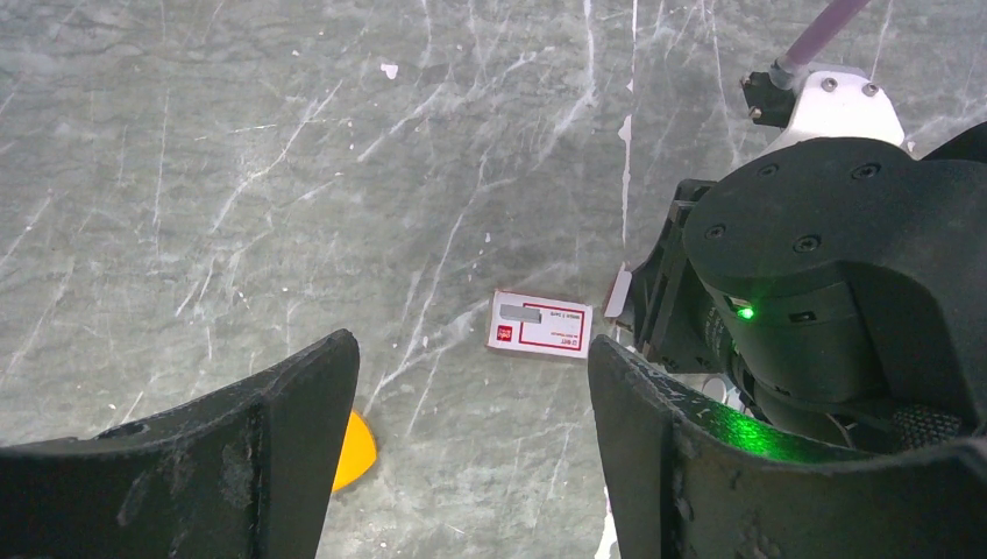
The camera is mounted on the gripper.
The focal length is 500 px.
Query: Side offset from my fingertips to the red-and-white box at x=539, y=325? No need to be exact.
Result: right 4 cm
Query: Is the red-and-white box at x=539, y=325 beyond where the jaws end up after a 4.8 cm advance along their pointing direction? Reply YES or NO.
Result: YES
